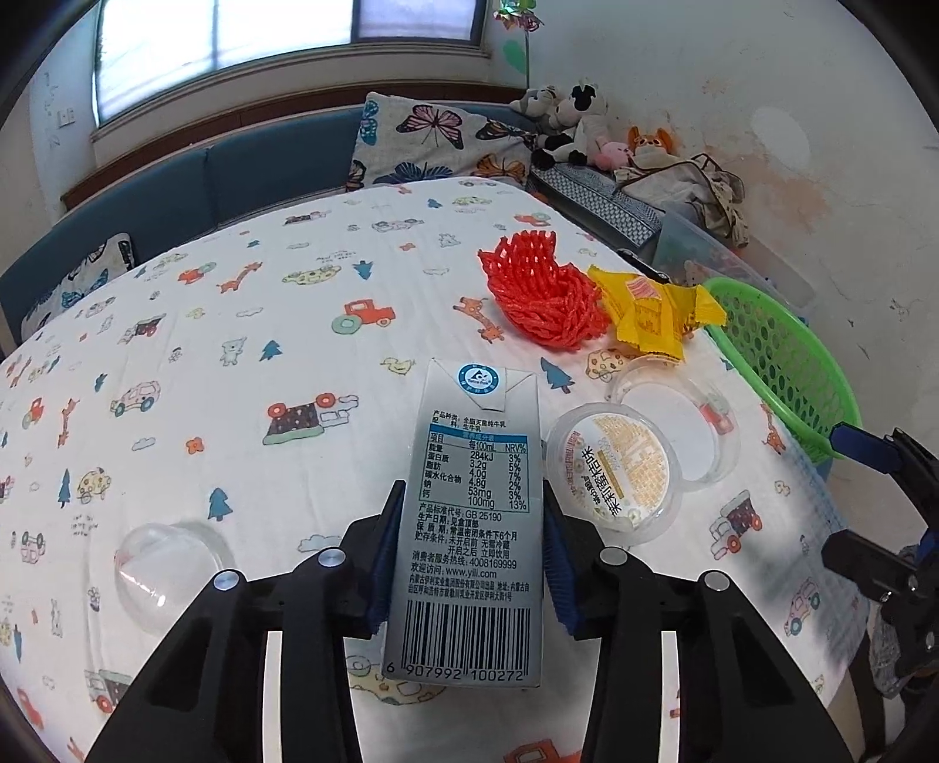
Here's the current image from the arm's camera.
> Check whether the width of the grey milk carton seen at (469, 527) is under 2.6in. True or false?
True.
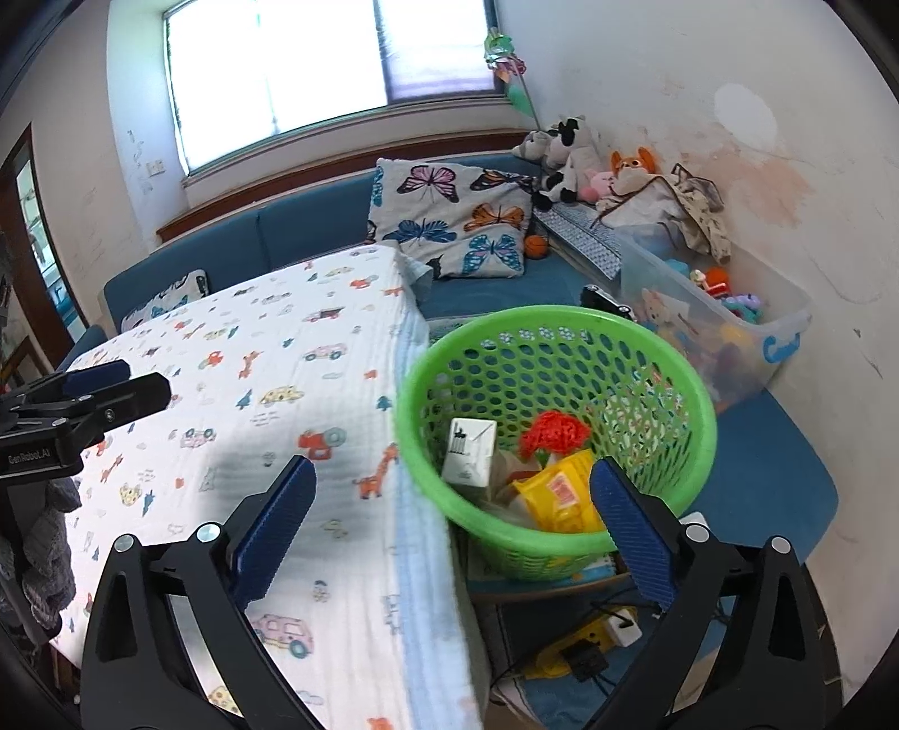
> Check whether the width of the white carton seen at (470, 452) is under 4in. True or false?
True.
